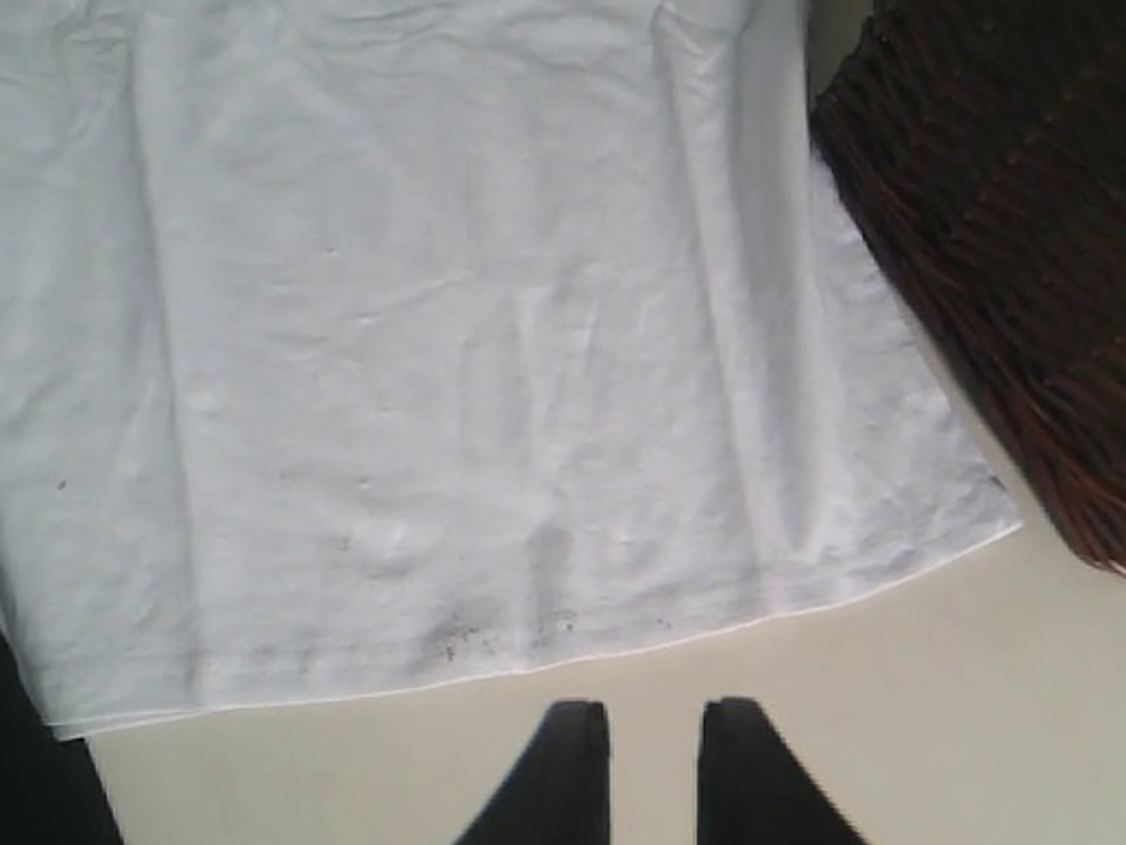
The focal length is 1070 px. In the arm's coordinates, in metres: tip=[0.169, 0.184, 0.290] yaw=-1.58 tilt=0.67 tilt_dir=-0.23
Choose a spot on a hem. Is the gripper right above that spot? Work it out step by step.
Hem: pixel (608, 650)
Where the gripper would land: (494, 795)
Gap right in the picture ≈ 0.041 m
Gap up in the picture ≈ 0.055 m
Picture right, in the arm's axes = (cos(yaw), sin(yaw)) = (cos(-1.58), sin(-1.58)) = (-0.009, -1.000)
Picture up, in the arm's axes = (-sin(yaw), cos(yaw)) = (1.000, -0.009)
Move = gap right × picture right + gap up × picture up = 0.041 × (-0.009, -1.000) + 0.055 × (1.000, -0.009) = (0.055, -0.041) m
Target = tip + move = (0.169, 0.184) + (0.055, -0.041) = (0.224, 0.143) m
Distance to move = √(0.055² + (-0.041)²) = 0.069 m
Lined up (within 0.02 m)? 0.069 ≥ 0.02, so no
